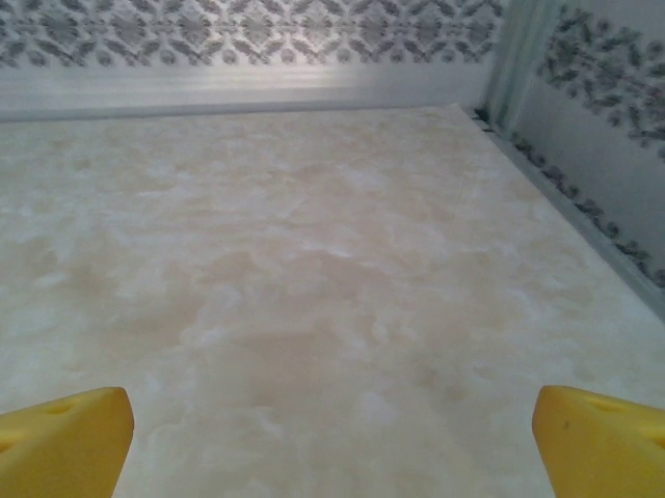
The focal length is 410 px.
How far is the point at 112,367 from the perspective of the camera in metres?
0.202

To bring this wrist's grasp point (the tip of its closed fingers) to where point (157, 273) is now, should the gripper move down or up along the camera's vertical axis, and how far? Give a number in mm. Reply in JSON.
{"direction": "up", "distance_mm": 23}

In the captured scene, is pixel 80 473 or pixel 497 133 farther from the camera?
pixel 497 133

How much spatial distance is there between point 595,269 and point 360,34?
12.45 inches

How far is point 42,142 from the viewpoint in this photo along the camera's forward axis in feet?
1.157

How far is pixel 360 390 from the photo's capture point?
0.659ft

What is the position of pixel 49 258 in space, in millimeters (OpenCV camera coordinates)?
(-178, 3, 254)

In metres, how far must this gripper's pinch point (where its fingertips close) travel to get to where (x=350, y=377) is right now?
0.116

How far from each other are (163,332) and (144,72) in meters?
0.307

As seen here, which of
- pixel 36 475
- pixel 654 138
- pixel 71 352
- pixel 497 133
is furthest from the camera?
pixel 497 133

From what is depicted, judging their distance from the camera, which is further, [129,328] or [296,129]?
[296,129]

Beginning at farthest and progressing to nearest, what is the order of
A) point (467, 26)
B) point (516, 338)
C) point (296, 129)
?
point (467, 26) → point (296, 129) → point (516, 338)

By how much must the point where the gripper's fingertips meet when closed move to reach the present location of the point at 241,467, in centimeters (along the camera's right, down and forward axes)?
(-3.9, 5.6, 7.9)

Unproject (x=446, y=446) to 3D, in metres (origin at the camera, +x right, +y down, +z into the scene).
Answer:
(0.051, 0.087, 0.183)

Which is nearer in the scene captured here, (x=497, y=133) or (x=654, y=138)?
(x=654, y=138)

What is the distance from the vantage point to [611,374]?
0.706 feet

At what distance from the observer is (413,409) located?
0.195 meters

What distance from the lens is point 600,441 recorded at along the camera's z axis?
0.073 m

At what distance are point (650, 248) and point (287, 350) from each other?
0.991 ft

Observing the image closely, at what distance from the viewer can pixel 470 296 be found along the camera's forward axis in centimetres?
25.0

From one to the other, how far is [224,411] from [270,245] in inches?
4.56

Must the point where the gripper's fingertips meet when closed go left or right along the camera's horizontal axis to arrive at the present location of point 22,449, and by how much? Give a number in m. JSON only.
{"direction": "left", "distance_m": 0.050}

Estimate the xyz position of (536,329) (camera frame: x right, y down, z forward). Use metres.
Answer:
(0.118, 0.044, 0.234)

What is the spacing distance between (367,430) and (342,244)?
4.99 inches

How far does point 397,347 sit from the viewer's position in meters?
0.220

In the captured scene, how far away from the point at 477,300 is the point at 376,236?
0.263 feet

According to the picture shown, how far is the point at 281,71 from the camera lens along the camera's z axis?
0.430 metres
